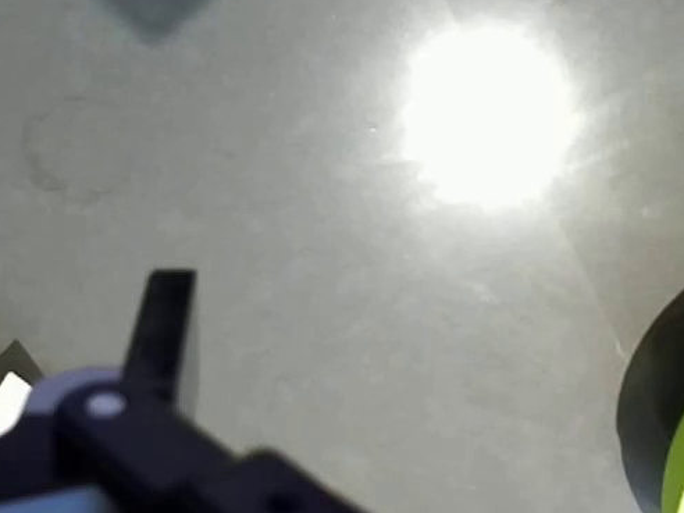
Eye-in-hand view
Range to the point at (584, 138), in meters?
The depth is 0.476 meters.
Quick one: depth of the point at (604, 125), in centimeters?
Roughly 47.4 centimeters from the viewpoint.
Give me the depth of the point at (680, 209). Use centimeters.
Estimated at 48.5 centimeters.
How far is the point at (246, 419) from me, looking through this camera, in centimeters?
About 53.2 centimeters.
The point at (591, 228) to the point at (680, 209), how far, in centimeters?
About 4.1 centimeters apart.
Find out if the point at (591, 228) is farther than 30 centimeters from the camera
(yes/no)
Yes.
